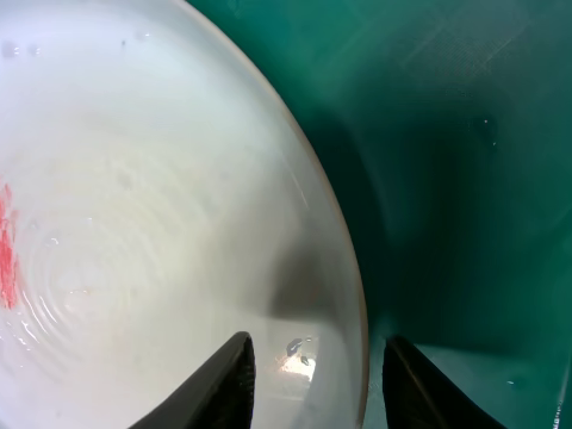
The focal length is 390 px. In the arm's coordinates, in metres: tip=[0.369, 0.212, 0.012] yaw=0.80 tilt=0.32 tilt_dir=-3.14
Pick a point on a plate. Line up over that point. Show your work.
Plate: pixel (118, 215)
Where the gripper would land: (324, 337)
Offset right in the image ≈ -0.061 m
Offset up in the image ≈ 0.030 m
Image right, in the arm's axes = (cos(yaw), sin(yaw)) = (cos(0.80), sin(0.80)) = (0.697, 0.717)
Image up, in the arm's axes = (-sin(yaw), cos(yaw)) = (-0.717, 0.697)
Move = offset right * image right + offset up * image up = -0.061 * (0.697, 0.717) + 0.030 * (-0.717, 0.697) = (-0.064, -0.023) m
Target = tip + move = (0.369, 0.212) + (-0.064, -0.023) = (0.305, 0.189) m
Distance to move = sqrt((-0.064)^2 + (-0.023)^2) = 0.068 m
Lined up before the move (within 0.02 m)? 0.068 >= 0.02, so no
